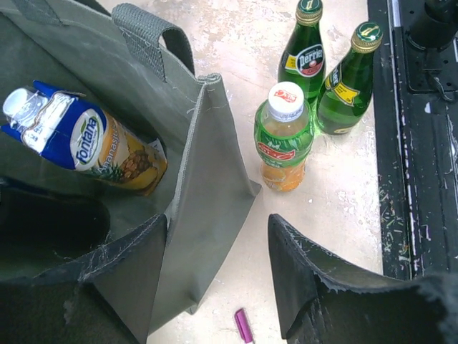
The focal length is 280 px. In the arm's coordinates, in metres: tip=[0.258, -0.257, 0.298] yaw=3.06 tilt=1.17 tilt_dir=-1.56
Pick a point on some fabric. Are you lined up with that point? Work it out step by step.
Fabric: pixel (111, 80)
Going straight down, the gripper lands at: (265, 251)
Error right in the picture ≈ -0.144 m
Error up in the picture ≈ 0.172 m
Picture right, in the arm's axes = (cos(yaw), sin(yaw)) = (cos(3.06), sin(3.06)) = (-0.997, 0.082)
Picture up, in the arm's axes = (-sin(yaw), cos(yaw)) = (-0.082, -0.997)
Move = error right · picture right + error up · picture up = -0.144 · (-0.997, 0.082) + 0.172 · (-0.082, -0.997) = (0.129, -0.183) m
Goal = tip + move = (0.258, -0.257) + (0.129, -0.183) = (0.387, -0.440) m
Distance to move = √(0.129² + (-0.183)²) = 0.224 m
Lined up (within 0.02 m)? 0.224 ≥ 0.02, so no
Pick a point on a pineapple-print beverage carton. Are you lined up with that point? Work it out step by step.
Pineapple-print beverage carton: pixel (66, 128)
Going straight down, the gripper lands at: (265, 251)
Error right in the picture ≈ -0.163 m
Error up in the picture ≈ 0.099 m
Picture right, in the arm's axes = (cos(yaw), sin(yaw)) = (cos(3.06), sin(3.06)) = (-0.997, 0.082)
Picture up, in the arm's axes = (-sin(yaw), cos(yaw)) = (-0.082, -0.997)
Move = error right · picture right + error up · picture up = -0.163 · (-0.997, 0.082) + 0.099 · (-0.082, -0.997) = (0.154, -0.112) m
Goal = tip + move = (0.258, -0.257) + (0.154, -0.112) = (0.412, -0.369) m
Distance to move = √(0.154² + (-0.112)²) = 0.190 m
Lined up (within 0.02 m)? 0.190 ≥ 0.02, so no
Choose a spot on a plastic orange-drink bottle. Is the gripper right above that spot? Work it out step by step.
Plastic orange-drink bottle: pixel (283, 132)
Going straight down, the gripper lands at: (265, 251)
Error right in the picture ≈ 0.038 m
Error up in the picture ≈ 0.092 m
Picture right, in the arm's axes = (cos(yaw), sin(yaw)) = (cos(3.06), sin(3.06)) = (-0.997, 0.082)
Picture up, in the arm's axes = (-sin(yaw), cos(yaw)) = (-0.082, -0.997)
Move = error right · picture right + error up · picture up = 0.038 · (-0.997, 0.082) + 0.092 · (-0.082, -0.997) = (-0.045, -0.089) m
Goal = tip + move = (0.258, -0.257) + (-0.045, -0.089) = (0.213, -0.346) m
Distance to move = √((-0.045)² + (-0.089)²) = 0.100 m
Lined up (within 0.02 m)? 0.100 ≥ 0.02, so no
